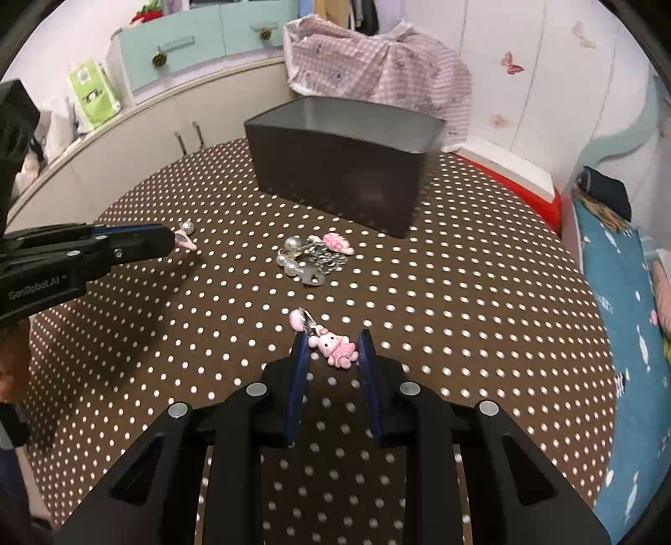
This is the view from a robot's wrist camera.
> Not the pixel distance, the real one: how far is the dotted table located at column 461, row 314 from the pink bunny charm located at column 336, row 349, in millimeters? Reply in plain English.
Going straight from the dotted table located at column 461, row 314 to the pink bunny charm located at column 336, row 349 covers 80 mm.
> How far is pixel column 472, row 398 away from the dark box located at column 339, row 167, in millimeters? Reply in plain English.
distance from pixel column 472, row 398 to the dark box located at column 339, row 167 is roughly 162 mm
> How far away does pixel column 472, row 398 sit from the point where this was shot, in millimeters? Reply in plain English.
The estimated depth of pixel column 472, row 398 from the camera is 113 mm.
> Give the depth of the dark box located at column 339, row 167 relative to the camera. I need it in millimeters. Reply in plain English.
The distance from the camera to the dark box located at column 339, row 167 comes out to 162 mm.
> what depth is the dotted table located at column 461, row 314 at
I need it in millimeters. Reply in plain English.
The dotted table located at column 461, row 314 is at a depth of 144 mm.
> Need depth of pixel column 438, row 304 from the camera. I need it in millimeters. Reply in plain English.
The distance between the lens and pixel column 438, row 304 is 149 mm.
